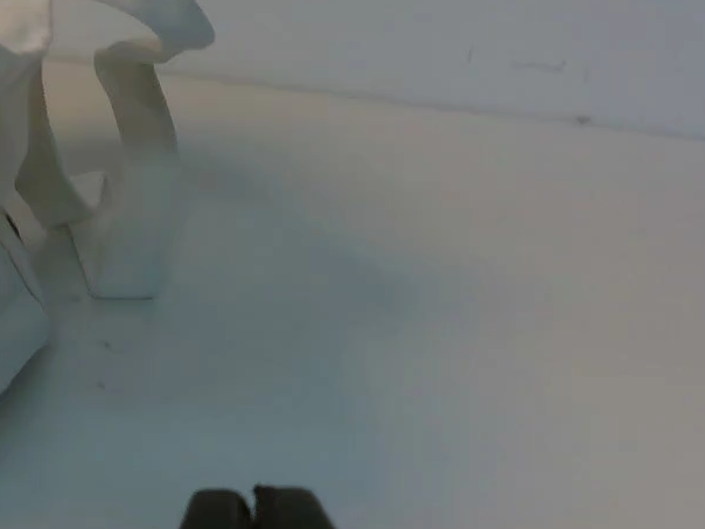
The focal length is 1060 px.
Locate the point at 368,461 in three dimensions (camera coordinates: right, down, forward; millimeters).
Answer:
(5, 62, 336)

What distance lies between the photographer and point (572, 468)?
1.164ft

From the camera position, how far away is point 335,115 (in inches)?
21.54

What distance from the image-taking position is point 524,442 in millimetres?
361

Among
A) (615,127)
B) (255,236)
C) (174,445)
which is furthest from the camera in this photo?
(615,127)

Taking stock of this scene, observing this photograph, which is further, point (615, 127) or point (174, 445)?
point (615, 127)

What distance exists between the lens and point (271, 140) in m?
0.510

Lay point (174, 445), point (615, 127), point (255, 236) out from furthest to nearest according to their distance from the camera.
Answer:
1. point (615, 127)
2. point (255, 236)
3. point (174, 445)

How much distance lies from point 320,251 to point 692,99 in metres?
0.260

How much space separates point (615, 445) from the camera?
370 mm

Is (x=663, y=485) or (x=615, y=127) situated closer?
(x=663, y=485)

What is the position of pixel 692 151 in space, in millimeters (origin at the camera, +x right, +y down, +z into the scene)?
(177, -59, 593)

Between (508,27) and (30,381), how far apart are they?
13.13 inches

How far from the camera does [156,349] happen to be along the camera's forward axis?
360mm

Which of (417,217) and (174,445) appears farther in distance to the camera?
(417,217)

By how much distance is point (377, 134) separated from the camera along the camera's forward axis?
53.8cm

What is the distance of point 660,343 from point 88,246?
0.223 meters

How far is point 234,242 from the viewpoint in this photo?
42.7 centimetres

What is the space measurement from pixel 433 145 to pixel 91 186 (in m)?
0.186

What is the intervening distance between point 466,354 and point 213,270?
0.329 ft

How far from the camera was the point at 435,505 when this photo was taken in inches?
12.87

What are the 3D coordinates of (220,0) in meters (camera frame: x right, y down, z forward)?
(-0.068, -0.136, 0.543)

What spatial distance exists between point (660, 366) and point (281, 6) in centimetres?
26.2
